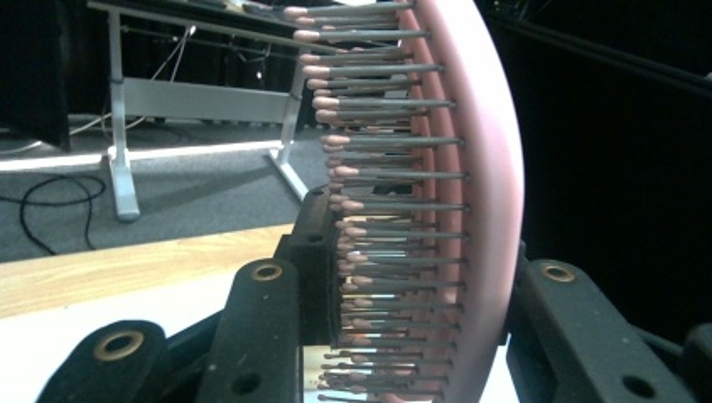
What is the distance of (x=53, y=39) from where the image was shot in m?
1.197

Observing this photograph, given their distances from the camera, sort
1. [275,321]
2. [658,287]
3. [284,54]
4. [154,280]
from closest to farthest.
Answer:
[275,321], [154,280], [658,287], [284,54]

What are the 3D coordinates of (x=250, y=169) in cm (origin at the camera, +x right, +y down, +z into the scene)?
(-54.0, -16.4, 187.9)

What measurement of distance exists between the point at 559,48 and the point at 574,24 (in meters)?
0.084

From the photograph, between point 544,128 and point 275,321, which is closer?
point 275,321

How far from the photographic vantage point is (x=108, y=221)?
130.5 centimetres

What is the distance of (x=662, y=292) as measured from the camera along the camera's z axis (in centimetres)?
103.3

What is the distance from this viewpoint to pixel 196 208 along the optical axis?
1505 millimetres

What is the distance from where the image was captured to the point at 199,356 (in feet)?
0.210

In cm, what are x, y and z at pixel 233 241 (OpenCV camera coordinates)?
(-16.9, 5.6, 50.7)

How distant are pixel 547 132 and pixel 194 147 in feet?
5.288

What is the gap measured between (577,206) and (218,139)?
5.733ft

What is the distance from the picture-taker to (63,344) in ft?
1.018

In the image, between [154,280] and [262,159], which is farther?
[262,159]

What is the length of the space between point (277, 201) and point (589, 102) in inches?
50.34

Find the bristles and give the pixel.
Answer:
[378, 177]

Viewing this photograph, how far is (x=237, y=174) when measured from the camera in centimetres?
180.6

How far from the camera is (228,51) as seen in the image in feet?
5.737
